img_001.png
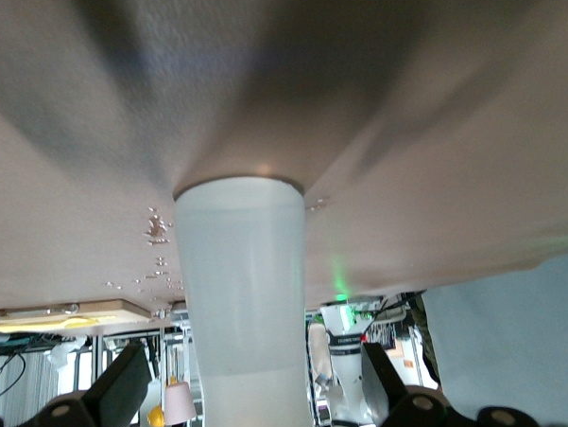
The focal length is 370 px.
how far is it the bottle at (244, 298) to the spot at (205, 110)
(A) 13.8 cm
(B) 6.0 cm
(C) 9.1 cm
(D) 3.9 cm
(C)
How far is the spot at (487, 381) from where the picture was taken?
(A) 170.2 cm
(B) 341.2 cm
(A)
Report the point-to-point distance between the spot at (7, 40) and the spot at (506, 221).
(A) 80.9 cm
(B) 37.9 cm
(B)
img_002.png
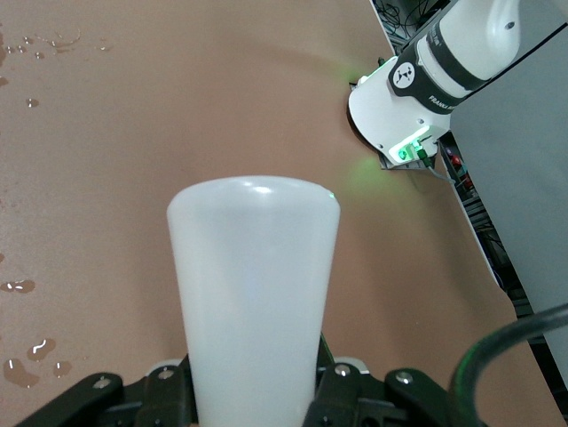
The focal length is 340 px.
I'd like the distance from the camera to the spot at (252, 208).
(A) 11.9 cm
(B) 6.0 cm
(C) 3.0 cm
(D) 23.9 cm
(A)
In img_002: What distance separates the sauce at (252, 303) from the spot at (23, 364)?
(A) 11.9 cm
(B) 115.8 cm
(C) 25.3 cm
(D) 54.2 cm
(C)
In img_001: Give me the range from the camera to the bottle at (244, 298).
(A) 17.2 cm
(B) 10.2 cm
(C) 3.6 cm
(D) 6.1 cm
(A)
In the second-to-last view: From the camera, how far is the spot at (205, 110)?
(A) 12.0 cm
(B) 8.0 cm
(A)
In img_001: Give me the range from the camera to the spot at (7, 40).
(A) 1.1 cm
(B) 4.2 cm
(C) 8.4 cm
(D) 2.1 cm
(C)
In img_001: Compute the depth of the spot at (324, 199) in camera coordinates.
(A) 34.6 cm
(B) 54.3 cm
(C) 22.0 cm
(C)
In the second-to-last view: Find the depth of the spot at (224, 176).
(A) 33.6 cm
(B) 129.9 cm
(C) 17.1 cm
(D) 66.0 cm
(C)
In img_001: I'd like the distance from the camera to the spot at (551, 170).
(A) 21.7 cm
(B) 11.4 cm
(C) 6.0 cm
(A)
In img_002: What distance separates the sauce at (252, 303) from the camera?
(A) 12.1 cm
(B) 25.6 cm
(A)
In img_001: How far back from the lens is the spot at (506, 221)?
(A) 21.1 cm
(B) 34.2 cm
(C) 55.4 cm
(B)
